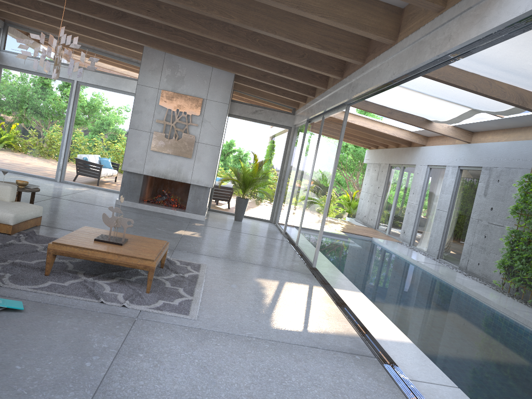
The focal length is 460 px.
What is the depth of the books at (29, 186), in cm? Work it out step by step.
Endpoints: (17, 185), (39, 187)
Real size ≈ 34.0 cm
Size in pixels = √((39 - 17)² + (187 - 185)²) = 22 px
Depth = focal length × real size / size in pixels = 460 × 34.0 / 22 = 710.9 cm
